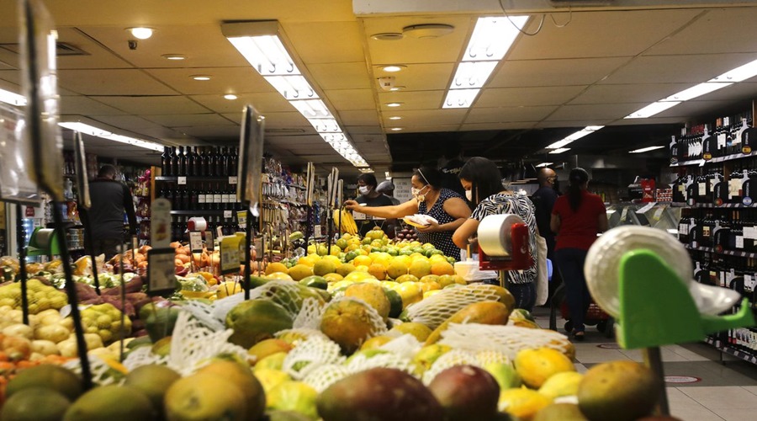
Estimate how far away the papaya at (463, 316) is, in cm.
164.7
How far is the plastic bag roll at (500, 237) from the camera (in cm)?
276.6
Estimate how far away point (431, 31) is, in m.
4.28
